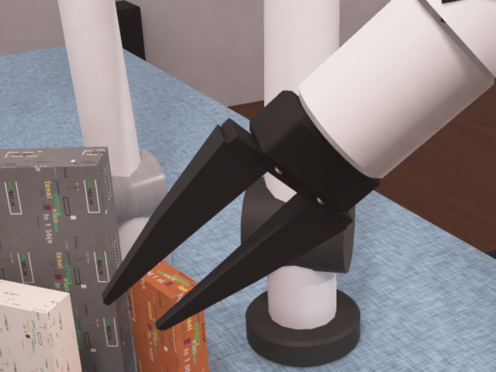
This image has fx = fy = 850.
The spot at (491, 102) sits 417 cm from the camera.
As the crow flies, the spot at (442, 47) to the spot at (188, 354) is 55 cm.
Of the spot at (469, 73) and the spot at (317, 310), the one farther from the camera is the spot at (317, 310).
